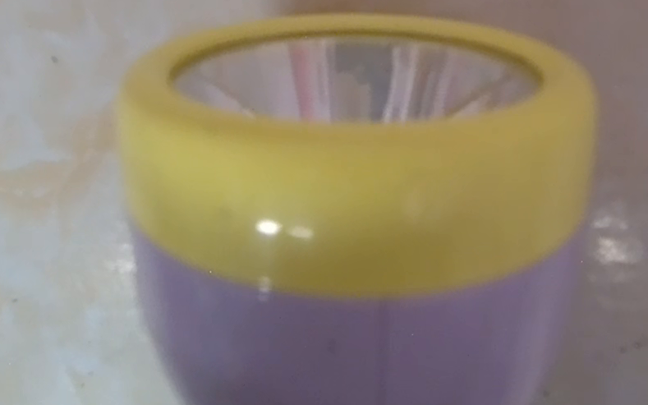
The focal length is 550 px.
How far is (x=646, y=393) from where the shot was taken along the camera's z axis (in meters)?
0.091

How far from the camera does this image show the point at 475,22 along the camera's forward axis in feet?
0.243

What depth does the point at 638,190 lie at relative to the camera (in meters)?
0.078

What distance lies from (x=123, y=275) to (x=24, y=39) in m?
0.040

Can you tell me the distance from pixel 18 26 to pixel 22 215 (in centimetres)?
3.1

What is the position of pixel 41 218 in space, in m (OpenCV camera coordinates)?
(-0.049, 0.002, 0.101)

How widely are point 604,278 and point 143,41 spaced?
79mm

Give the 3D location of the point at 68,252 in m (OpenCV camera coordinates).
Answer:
(-0.045, 0.008, 0.103)

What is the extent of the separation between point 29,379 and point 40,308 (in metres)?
0.017

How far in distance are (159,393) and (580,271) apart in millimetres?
79

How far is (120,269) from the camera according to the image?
0.333 ft

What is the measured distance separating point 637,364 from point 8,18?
113 mm

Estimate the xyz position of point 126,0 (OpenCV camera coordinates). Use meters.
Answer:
(-0.030, -0.029, 0.083)

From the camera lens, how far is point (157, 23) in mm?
83

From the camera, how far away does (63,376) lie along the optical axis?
0.114 m

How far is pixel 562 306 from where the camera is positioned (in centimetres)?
8.5

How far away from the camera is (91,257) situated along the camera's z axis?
0.335ft

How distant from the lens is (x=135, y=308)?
10.4 centimetres
